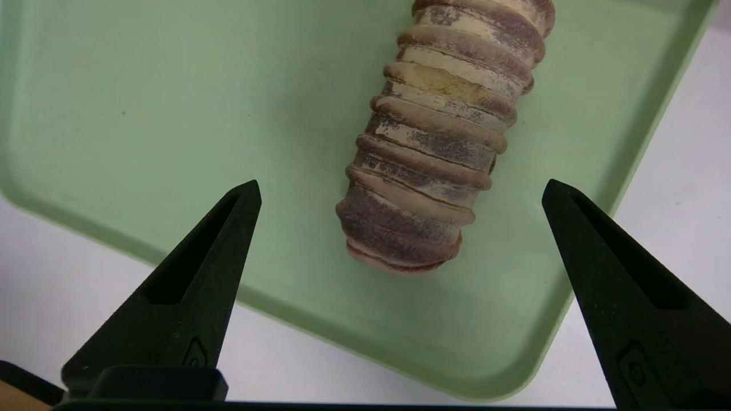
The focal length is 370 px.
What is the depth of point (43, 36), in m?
0.242
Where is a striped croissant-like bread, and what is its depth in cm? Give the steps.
Pixel: (430, 143)
Opposite edges: (376, 97), (503, 150)
Size in the image = √((503 - 376)² + (150 - 97)²) = 138 px
True size ≈ 6.3 cm
Distance from the camera = focal length · true size / size in the image = 370 · 6.3 / 138 = 16.9 cm
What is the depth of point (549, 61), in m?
0.186
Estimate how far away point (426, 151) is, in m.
0.163
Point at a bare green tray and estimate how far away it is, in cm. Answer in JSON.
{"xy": [176, 99], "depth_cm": 23.0}
